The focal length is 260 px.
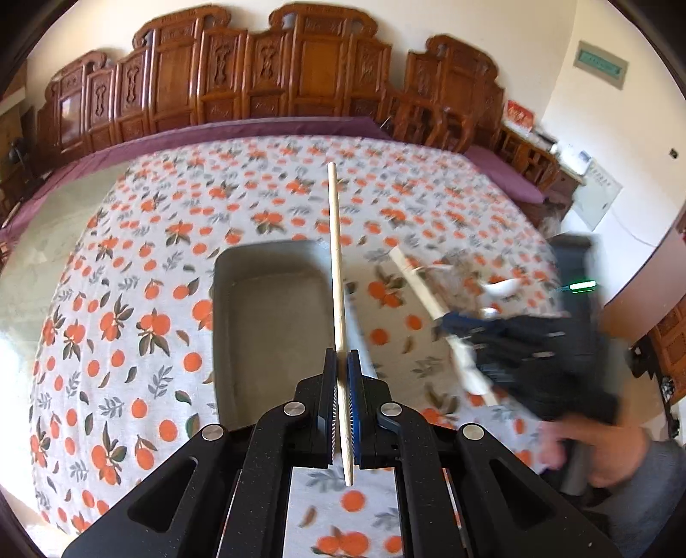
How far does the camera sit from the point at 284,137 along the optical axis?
0.592m

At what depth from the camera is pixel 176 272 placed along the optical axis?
28.9 centimetres

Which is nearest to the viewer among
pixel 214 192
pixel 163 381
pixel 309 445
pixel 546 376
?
pixel 309 445

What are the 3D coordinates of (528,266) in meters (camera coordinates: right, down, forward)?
(0.363, -0.050, 0.421)

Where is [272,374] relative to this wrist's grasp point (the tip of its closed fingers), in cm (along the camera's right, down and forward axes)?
(-6.7, 4.4, 10.6)

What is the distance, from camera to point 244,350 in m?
0.246

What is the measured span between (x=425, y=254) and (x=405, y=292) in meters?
0.088

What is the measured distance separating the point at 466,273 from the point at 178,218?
46.0 centimetres

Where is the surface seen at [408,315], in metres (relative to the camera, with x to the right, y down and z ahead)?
(0.078, 0.028, 0.306)

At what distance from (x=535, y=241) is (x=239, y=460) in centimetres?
67.1

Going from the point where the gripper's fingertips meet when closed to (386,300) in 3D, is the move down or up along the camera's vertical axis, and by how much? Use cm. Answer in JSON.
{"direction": "up", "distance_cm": 2.5}

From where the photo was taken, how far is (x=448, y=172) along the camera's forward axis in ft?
1.990

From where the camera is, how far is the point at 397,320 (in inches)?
11.80

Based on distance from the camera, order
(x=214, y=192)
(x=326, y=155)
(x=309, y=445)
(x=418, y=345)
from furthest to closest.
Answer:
(x=326, y=155)
(x=214, y=192)
(x=418, y=345)
(x=309, y=445)

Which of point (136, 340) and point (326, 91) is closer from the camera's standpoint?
point (136, 340)

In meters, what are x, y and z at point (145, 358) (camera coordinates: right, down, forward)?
(-0.211, 0.071, 0.217)

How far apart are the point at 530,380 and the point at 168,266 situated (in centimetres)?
39.1

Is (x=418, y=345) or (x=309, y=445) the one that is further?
(x=418, y=345)

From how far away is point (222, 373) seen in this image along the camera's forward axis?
19.9cm

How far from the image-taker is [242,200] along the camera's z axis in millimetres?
395

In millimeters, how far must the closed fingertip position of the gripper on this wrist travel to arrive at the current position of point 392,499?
164

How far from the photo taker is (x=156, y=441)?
17.1 centimetres

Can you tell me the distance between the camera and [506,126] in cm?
116.0

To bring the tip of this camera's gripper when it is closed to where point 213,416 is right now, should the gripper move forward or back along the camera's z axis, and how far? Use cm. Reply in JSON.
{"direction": "forward", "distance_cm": 7.1}

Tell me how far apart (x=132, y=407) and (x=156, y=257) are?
0.206 m

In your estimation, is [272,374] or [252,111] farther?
[252,111]

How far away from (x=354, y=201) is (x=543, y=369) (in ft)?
1.279
